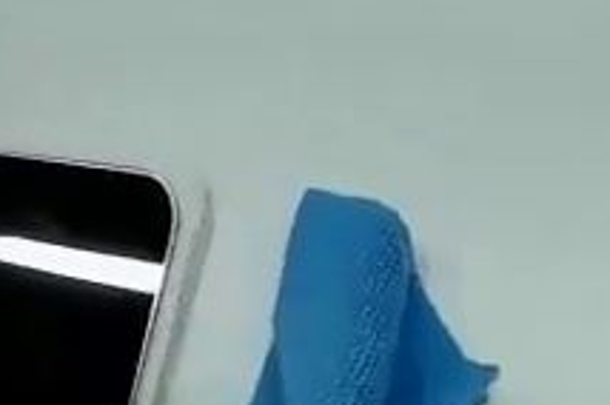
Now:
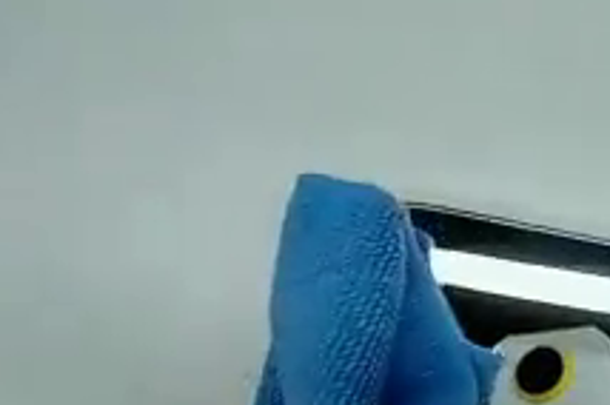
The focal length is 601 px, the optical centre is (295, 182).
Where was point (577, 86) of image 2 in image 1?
out of view
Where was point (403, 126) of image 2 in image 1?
out of view
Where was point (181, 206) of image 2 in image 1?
out of view
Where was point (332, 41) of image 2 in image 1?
out of view
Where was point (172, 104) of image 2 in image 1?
out of view
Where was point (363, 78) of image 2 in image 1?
out of view
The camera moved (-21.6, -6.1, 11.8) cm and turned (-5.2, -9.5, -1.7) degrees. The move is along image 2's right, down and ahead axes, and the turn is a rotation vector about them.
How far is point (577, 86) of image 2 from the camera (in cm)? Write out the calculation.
Same point in image 1: out of view, so can't triangulate
Depth ~ 14.0 cm
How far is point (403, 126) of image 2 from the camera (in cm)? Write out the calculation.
Same point in image 1: out of view, so can't triangulate
Depth ~ 15.6 cm
